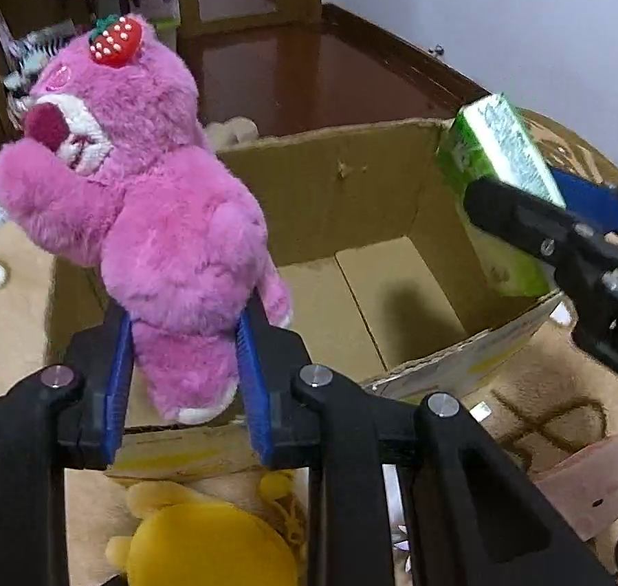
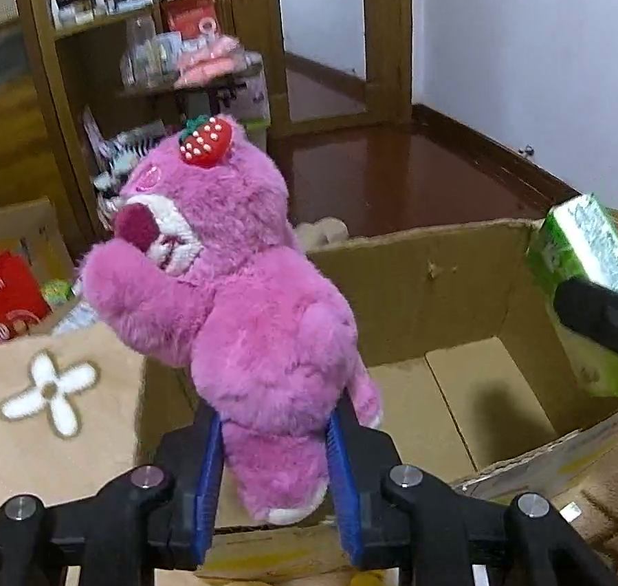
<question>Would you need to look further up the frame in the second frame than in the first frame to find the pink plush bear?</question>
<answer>no</answer>
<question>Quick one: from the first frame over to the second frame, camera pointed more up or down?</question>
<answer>up</answer>
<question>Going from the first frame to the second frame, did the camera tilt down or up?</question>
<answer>up</answer>
